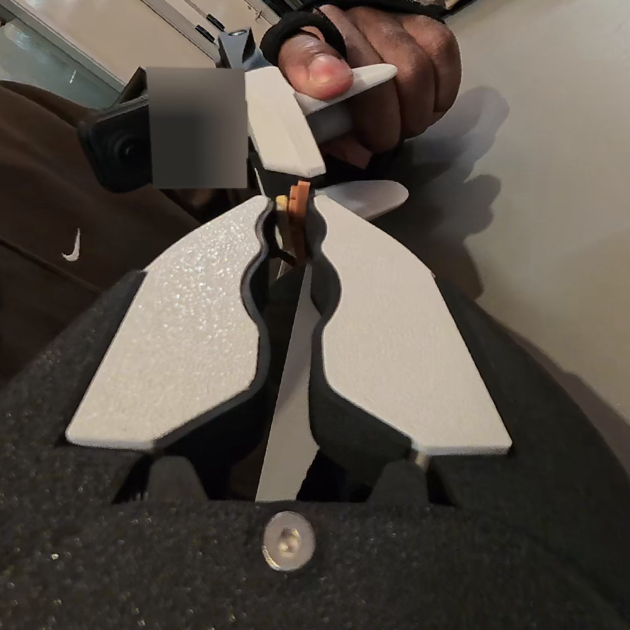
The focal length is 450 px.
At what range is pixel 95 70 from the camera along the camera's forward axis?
6.919ft

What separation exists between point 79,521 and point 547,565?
5.4 centimetres

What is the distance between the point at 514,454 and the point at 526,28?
0.285 m

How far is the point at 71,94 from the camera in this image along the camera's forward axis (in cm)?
216.8

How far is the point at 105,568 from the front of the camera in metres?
0.052

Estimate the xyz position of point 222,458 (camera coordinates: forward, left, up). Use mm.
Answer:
(78, 16, -22)

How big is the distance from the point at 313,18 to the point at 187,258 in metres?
0.137

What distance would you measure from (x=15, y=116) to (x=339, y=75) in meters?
0.305

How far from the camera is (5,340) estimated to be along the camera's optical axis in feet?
0.817

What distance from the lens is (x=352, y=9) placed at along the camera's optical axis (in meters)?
0.202

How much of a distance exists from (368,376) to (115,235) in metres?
0.290

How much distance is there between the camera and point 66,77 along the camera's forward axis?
214.4 centimetres

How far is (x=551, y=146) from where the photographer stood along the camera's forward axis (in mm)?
193

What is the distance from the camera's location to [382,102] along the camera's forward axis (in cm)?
19.2

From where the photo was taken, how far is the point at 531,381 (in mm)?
80

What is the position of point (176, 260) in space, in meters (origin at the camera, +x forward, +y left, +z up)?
(0.096, 0.031, 0.013)

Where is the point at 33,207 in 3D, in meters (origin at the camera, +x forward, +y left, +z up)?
(0.284, 0.192, 0.075)

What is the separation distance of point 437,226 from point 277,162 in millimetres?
124
